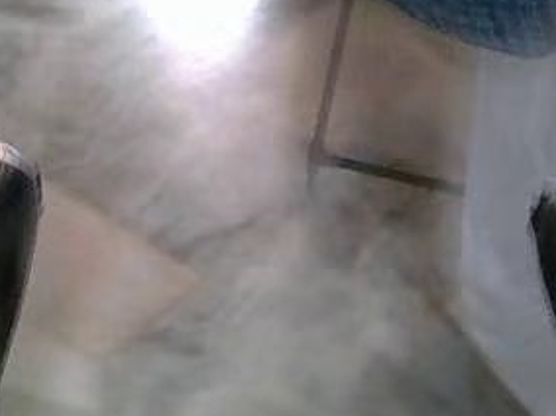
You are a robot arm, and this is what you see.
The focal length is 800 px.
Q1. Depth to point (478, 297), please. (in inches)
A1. Estimated at 39 in.

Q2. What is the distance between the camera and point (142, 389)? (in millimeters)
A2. I'd estimate 978 mm.

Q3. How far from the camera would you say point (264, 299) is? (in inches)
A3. Around 44 in.

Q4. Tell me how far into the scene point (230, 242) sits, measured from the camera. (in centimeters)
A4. Somewhere near 119 cm.

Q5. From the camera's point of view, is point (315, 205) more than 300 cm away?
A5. no

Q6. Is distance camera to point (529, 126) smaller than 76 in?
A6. yes

